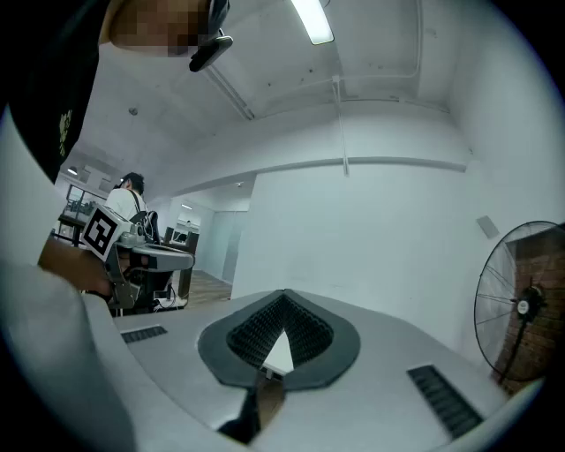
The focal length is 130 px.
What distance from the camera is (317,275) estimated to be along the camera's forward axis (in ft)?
3.323

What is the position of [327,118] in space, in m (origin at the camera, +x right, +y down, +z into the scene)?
(0.534, -1.325, 1.358)

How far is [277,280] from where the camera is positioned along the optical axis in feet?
3.735

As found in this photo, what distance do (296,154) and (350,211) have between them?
33.63 inches

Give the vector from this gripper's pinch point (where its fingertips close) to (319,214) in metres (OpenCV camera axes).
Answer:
(0.314, -0.143, 1.036)

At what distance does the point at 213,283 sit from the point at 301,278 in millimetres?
3536

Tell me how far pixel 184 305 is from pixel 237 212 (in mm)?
3198

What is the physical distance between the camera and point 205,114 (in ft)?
6.874

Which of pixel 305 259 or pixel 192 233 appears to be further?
pixel 192 233

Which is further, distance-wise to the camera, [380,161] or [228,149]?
[228,149]

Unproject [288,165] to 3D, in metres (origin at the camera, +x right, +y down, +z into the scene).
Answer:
(0.046, -0.657, 1.392)

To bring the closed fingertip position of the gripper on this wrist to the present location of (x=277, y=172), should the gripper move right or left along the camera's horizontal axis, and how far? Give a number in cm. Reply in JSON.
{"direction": "left", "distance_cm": 6.7}

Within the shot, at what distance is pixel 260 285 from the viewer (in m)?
1.191

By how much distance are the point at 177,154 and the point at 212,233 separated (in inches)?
117.90

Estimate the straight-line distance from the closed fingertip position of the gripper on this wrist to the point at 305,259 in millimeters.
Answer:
1026

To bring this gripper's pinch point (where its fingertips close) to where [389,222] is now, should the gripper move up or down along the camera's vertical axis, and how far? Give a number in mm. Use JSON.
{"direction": "up", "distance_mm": 78}

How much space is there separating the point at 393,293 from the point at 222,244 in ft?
14.960

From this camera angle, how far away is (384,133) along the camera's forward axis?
998mm

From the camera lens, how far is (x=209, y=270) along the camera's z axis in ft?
14.033

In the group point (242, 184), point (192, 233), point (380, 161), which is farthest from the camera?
point (242, 184)

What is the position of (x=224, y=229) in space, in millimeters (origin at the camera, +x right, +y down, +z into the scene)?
(-2070, 136, 4419)

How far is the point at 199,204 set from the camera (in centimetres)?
444.6

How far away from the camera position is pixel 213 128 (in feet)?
8.150

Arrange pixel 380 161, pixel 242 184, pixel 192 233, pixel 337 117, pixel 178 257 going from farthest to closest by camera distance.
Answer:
pixel 242 184, pixel 192 233, pixel 337 117, pixel 380 161, pixel 178 257

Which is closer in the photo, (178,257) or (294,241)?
(178,257)

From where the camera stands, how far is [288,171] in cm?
141.6

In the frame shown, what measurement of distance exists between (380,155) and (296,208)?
94.2cm
